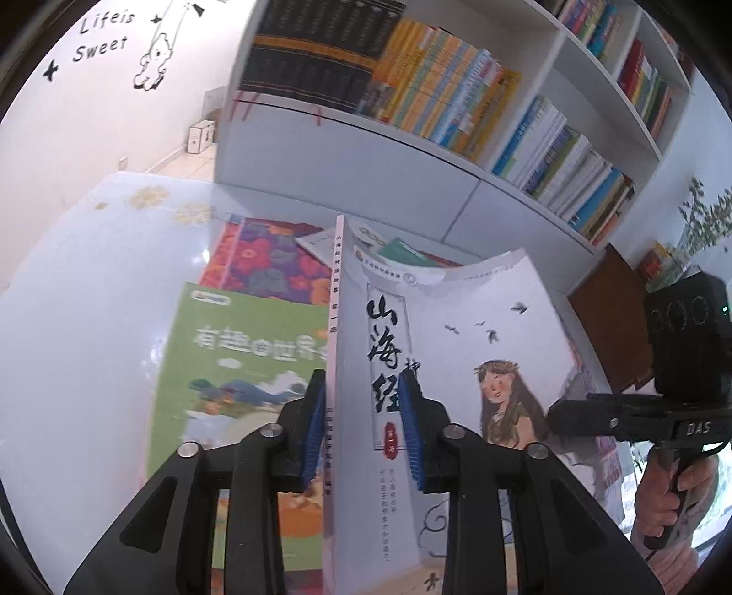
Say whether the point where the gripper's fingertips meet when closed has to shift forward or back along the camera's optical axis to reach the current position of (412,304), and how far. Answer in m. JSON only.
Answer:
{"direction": "forward", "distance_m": 0.031}

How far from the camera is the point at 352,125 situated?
40.9 cm

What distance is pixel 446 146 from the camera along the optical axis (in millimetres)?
480

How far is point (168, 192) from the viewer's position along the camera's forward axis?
39.0 cm

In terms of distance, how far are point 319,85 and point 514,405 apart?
501 mm

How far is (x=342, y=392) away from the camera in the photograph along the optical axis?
114 mm

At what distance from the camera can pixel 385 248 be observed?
45.6 cm

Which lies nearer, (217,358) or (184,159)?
(217,358)

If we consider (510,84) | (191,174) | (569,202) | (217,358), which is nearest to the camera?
(217,358)

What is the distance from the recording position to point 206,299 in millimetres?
213

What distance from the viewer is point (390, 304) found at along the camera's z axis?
15.5cm

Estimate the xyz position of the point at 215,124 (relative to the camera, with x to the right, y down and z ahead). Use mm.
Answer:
(-1491, -1813, 2118)

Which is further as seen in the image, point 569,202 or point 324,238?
point 569,202

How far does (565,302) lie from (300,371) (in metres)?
0.820

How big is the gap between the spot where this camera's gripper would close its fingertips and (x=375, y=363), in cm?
0.9

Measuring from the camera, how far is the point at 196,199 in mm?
403

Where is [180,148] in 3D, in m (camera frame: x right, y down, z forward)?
(-1.636, -1.401, 1.834)

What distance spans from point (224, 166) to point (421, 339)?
49.2 centimetres

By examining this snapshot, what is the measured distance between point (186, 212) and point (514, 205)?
2.101 feet

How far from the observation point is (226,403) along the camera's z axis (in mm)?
170

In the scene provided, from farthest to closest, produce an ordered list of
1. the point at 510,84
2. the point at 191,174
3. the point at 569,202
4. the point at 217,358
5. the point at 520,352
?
the point at 191,174 > the point at 569,202 > the point at 510,84 > the point at 217,358 > the point at 520,352

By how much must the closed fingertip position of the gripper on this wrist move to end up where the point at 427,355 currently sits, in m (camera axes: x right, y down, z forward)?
(0.035, -0.007, 0.018)

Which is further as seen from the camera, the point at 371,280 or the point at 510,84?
the point at 510,84

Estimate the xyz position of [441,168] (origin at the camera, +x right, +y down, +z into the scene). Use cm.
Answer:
(14.8, -25.6, 47.2)

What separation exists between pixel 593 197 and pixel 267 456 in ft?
2.838

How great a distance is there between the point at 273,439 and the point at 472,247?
24.83 inches

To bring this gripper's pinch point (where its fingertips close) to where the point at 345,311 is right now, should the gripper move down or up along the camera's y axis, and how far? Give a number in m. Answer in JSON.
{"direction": "up", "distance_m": 0.031}
